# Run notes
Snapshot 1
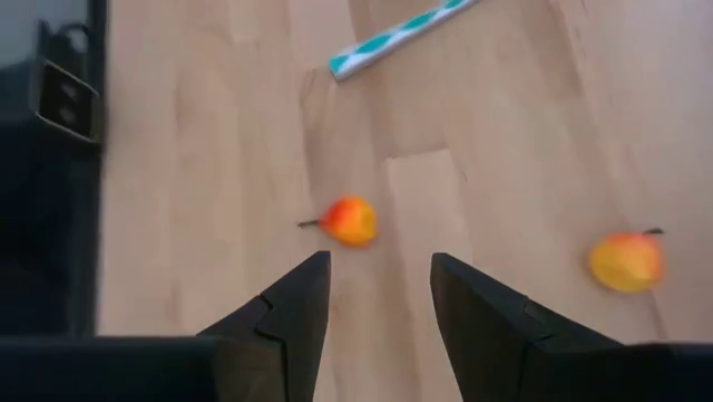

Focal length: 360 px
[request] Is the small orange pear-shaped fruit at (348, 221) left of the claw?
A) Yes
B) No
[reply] A)
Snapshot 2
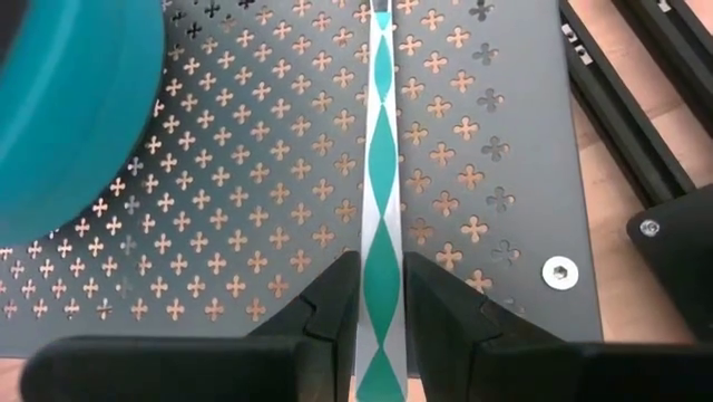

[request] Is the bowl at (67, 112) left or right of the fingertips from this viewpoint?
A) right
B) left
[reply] B)
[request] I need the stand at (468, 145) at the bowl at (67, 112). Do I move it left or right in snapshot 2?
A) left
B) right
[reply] A)
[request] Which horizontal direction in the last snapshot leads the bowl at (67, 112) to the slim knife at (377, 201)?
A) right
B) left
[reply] A)
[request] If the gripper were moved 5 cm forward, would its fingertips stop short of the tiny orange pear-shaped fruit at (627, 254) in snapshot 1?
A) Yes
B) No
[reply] A)
